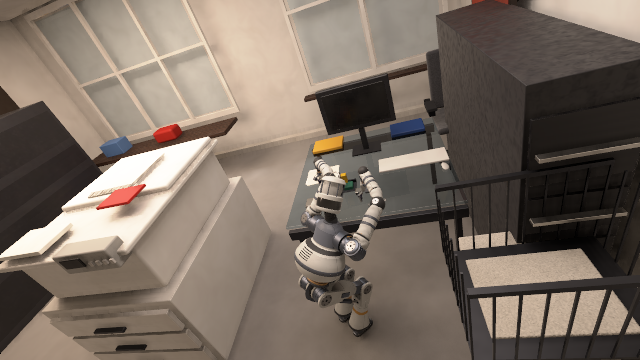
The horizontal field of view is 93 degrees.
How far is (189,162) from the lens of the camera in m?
2.39

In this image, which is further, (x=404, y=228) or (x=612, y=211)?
(x=404, y=228)

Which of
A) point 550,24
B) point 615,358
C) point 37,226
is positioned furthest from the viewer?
point 37,226

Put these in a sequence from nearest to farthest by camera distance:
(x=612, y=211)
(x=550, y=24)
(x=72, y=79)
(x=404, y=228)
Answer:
(x=612, y=211), (x=550, y=24), (x=404, y=228), (x=72, y=79)

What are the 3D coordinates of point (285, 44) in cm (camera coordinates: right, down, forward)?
(-50.0, -196.3, 443.3)

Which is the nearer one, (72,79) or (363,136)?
(363,136)

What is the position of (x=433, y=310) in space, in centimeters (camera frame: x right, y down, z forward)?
(79.5, 91.5, 214.4)

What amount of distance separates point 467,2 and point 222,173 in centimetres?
343.7

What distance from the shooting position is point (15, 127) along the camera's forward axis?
11.850 ft

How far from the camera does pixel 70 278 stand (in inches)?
81.45

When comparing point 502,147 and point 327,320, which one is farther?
point 327,320

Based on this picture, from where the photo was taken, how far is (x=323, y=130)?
16.455 ft

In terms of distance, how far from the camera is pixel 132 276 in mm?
1964

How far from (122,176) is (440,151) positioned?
2506mm

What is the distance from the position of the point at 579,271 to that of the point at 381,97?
1.67 metres

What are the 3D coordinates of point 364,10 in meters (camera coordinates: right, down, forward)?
(0.563, -2.146, 3.873)

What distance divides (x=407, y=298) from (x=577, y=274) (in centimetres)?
116.0

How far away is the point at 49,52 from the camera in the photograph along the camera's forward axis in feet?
16.19

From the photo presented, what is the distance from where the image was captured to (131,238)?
5.794ft

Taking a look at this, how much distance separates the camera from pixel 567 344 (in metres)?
1.05

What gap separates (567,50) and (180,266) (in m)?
2.46

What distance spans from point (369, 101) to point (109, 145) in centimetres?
426.9

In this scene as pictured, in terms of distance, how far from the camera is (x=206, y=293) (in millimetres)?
2219
